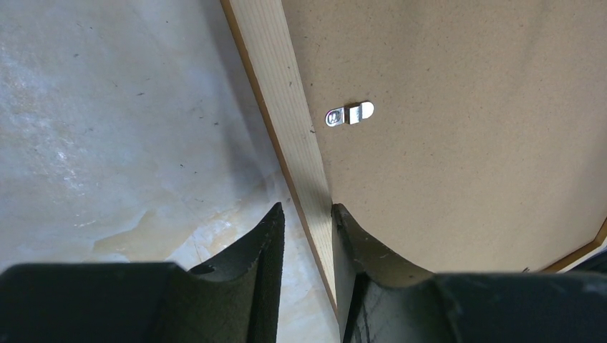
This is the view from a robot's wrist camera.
forward TCP travel left to the brown backing board at x=444, y=142: 5 cm
hand lateral shift for the metal turn clip at x=348, y=113: right by 2 cm
forward gap from fingertips along the tool axis to the metal turn clip at x=348, y=113: 3 cm
the brown backing board at x=444, y=142 sideways correction: right by 8 cm
